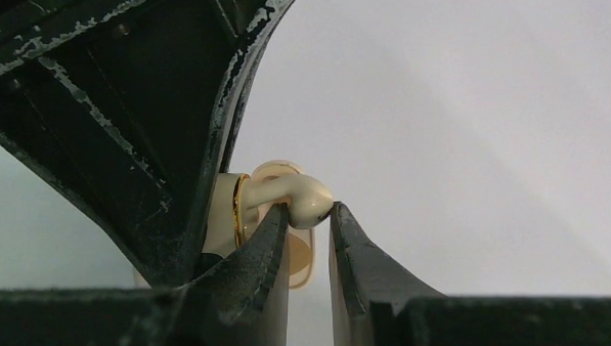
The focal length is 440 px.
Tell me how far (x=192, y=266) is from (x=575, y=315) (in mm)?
122

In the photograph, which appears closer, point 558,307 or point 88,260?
point 558,307

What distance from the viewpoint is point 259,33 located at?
0.10m

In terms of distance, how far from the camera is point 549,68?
55.6 centimetres

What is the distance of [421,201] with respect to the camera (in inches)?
22.69

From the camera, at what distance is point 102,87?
4.31 inches

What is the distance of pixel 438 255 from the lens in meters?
0.57

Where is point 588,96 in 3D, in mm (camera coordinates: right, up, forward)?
(357, 96, 543)

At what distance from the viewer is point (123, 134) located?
0.380 feet

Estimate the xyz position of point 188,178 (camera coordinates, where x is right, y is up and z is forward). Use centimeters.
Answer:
(-3.2, -0.1, 12.3)

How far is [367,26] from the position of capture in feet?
2.01

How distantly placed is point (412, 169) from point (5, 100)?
1.717ft

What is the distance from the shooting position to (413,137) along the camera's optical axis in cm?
58.5

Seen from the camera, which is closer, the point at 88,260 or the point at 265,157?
the point at 88,260

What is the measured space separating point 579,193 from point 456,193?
14.6 centimetres

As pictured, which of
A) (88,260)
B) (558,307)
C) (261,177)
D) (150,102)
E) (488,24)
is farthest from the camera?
(488,24)

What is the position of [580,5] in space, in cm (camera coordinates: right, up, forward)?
(35.6, 21.6, 55.4)

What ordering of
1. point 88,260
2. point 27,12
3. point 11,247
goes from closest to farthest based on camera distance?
1. point 27,12
2. point 11,247
3. point 88,260

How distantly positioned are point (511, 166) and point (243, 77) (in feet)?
1.73

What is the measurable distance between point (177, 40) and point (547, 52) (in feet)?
1.91

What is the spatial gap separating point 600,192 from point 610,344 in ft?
1.99

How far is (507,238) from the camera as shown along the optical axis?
550 mm

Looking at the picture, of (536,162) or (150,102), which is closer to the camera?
(150,102)
